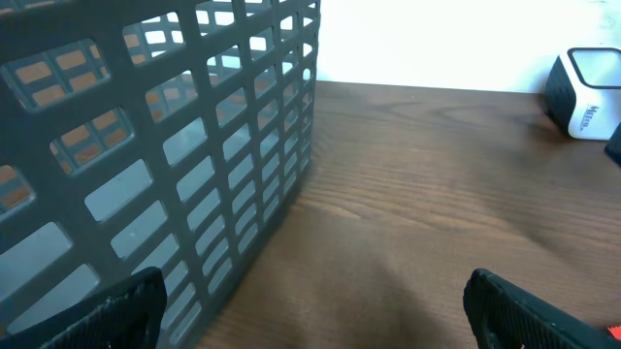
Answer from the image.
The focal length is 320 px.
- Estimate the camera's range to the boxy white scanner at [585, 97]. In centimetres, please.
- 39 cm
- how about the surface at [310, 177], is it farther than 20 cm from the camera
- yes
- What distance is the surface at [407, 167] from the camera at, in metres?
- 0.39 m
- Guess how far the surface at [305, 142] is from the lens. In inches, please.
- 12 in
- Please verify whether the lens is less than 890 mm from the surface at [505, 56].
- yes
